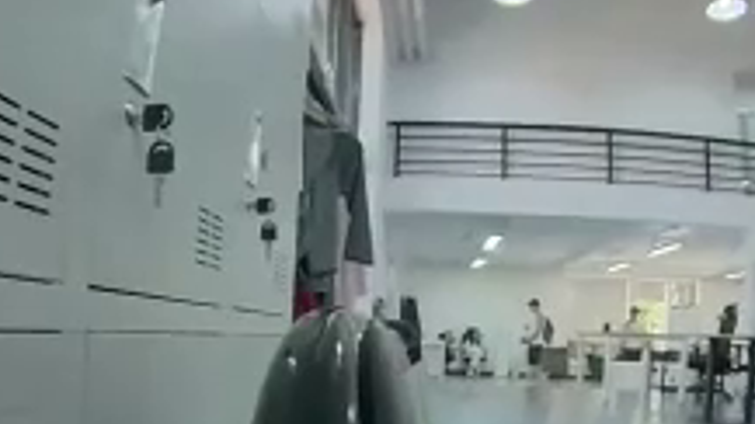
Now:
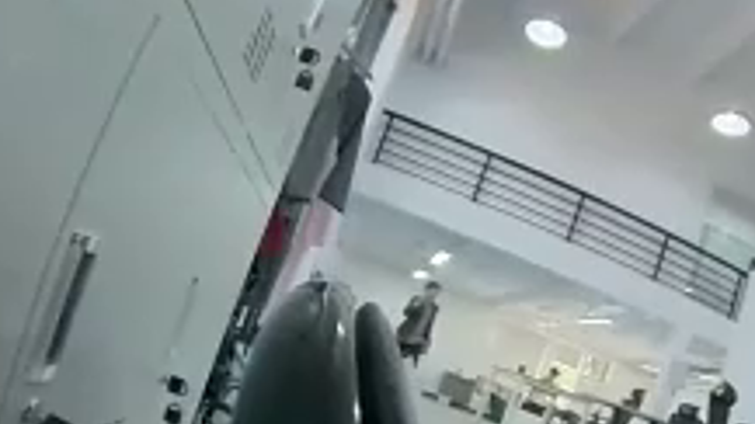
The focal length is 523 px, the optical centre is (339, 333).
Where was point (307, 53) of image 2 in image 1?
[263, 203]
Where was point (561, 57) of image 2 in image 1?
[538, 7]
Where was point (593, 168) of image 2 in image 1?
[609, 102]
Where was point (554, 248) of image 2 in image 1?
[599, 194]
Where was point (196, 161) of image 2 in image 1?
[190, 375]
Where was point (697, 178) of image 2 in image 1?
[715, 73]
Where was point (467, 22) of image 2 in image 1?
[435, 10]
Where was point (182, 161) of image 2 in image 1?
[175, 389]
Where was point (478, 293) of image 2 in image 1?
[541, 262]
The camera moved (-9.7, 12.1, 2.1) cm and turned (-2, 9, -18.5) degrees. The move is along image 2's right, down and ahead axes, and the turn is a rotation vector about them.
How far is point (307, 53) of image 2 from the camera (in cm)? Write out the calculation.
Match in image 1: (263, 203)
Lens distortion: too large to triangulate
Depth ≈ 61.1 cm
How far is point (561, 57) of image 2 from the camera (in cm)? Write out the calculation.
Match in image 1: (538, 7)
Lens distortion: too large to triangulate
Depth ≈ 664.9 cm
